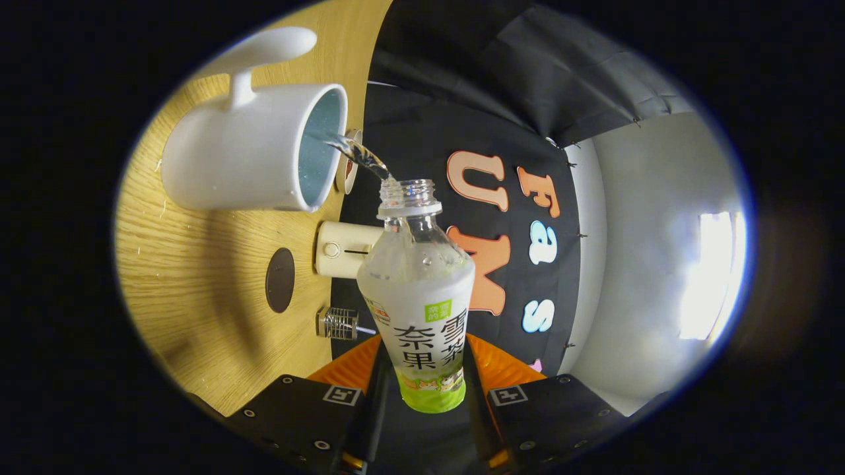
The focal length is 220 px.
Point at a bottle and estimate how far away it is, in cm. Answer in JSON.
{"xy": [422, 303], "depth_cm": 8.2}
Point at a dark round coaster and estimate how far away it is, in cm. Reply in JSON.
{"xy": [280, 279], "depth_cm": 23.9}
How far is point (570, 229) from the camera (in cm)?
124.1
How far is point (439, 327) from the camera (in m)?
0.090
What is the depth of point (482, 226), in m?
0.873
